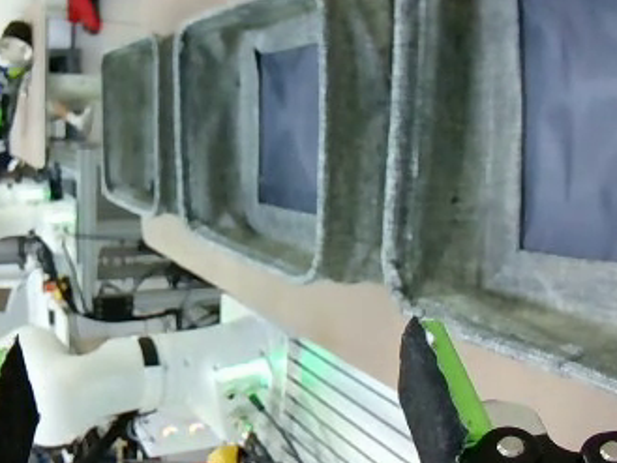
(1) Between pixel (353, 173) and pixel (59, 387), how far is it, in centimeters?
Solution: ~57.0 cm
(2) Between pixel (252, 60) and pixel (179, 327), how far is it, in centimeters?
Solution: ~209.0 cm
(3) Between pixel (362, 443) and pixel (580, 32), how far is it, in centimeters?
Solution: ~61.0 cm
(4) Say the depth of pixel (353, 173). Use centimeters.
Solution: ~47.6 cm
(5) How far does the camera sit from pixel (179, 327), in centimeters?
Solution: ~265.5 cm
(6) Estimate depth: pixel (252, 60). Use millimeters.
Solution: ~691 mm
